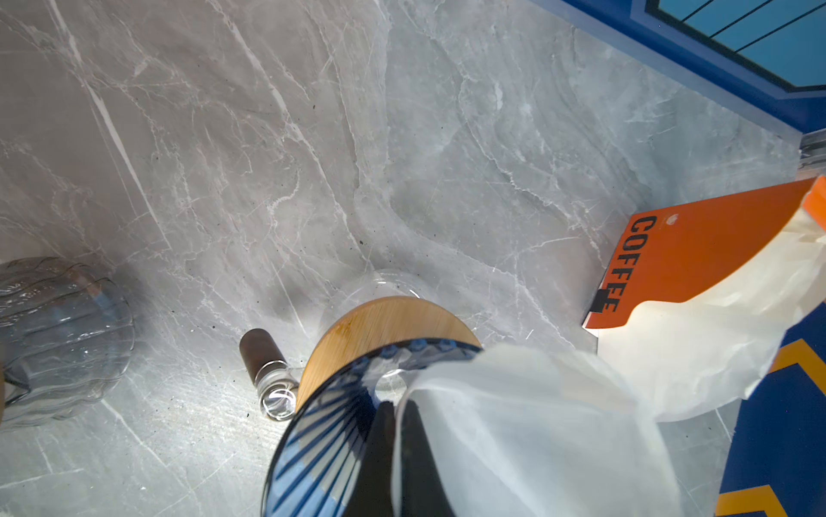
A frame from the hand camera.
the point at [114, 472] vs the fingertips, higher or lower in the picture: lower
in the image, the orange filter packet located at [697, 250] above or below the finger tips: above
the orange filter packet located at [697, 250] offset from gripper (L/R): right: 223 mm
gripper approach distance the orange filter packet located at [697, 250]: 130 mm
